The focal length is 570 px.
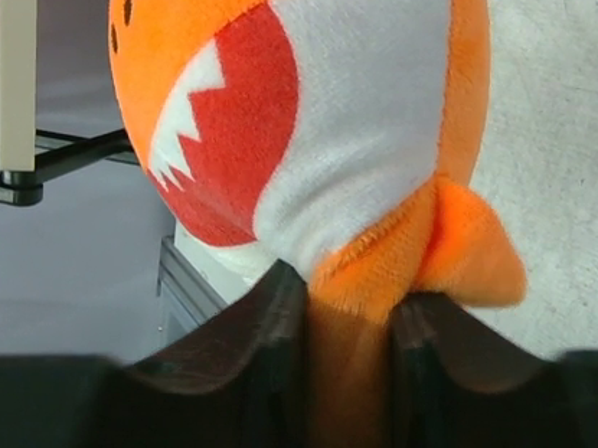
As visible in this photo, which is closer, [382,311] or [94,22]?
[382,311]

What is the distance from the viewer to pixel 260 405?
8.4 centimetres

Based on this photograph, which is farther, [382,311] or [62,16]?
[62,16]

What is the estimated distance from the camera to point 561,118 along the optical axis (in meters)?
0.29

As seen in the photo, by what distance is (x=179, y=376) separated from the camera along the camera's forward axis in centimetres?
7.1

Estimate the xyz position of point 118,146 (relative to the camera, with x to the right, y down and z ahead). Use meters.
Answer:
(-0.152, -0.067, 0.493)

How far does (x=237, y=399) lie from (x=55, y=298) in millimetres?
740

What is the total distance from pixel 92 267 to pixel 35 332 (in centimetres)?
10.5

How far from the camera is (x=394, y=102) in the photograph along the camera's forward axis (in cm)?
10.6

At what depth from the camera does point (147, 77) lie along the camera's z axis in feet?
0.40

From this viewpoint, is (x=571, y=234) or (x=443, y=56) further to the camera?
(x=571, y=234)

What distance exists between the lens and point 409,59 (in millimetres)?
104

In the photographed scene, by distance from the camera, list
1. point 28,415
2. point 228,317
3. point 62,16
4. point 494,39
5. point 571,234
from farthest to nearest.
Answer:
1. point 62,16
2. point 494,39
3. point 571,234
4. point 228,317
5. point 28,415

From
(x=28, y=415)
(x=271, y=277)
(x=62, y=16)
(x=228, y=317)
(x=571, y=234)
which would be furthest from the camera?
(x=62, y=16)

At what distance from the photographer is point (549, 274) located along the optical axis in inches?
12.15

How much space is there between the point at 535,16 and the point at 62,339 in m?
0.70

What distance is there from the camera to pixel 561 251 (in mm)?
301

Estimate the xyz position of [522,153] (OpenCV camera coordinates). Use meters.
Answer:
(0.129, -0.041, 0.316)

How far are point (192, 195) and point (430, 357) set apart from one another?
0.07 metres

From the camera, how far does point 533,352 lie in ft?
1.06

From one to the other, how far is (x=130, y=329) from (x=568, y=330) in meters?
0.65

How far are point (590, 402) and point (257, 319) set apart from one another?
0.07m

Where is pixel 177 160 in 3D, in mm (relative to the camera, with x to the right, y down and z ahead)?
(-25, -14, 123)
